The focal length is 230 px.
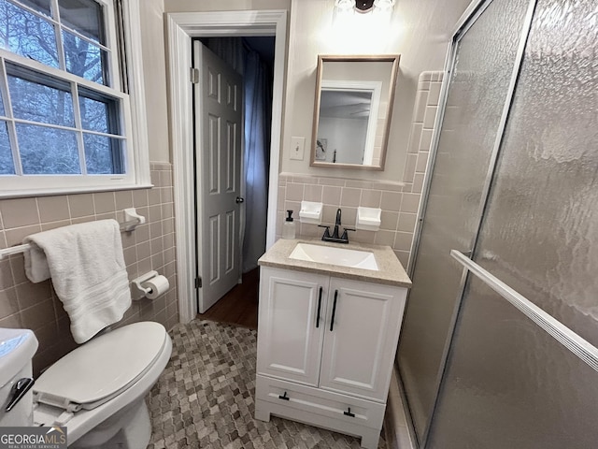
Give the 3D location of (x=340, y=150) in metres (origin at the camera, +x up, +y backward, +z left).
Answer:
(0.43, -1.36, -0.24)

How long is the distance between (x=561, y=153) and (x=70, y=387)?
5.12ft

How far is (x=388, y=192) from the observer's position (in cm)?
136

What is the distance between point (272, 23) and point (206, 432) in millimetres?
2162

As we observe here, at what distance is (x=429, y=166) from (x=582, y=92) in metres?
0.81

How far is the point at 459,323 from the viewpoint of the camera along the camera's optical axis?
33.5 inches

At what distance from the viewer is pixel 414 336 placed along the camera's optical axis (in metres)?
1.30

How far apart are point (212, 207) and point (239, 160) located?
24.6 inches

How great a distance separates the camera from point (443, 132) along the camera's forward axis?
122 cm

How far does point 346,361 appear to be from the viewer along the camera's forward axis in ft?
3.45

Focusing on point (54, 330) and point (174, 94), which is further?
point (174, 94)

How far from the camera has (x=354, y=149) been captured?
1350 millimetres

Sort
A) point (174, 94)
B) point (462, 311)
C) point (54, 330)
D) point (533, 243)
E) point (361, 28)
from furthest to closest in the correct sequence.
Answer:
point (174, 94) → point (361, 28) → point (54, 330) → point (462, 311) → point (533, 243)

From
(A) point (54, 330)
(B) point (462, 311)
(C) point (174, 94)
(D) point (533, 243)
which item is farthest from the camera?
(C) point (174, 94)

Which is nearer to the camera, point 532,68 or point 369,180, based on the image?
point 532,68

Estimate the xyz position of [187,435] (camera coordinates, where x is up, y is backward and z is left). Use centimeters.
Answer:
(-99, -110, 53)

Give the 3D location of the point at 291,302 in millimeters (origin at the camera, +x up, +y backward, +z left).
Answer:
(-349, -1047, 36)

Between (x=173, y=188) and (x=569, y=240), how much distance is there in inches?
72.0

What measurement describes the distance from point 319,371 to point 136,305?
1162mm

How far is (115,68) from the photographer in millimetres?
1193

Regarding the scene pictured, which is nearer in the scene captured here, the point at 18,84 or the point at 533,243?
the point at 533,243

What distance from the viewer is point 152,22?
4.37ft

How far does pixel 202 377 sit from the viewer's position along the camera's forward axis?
1406mm
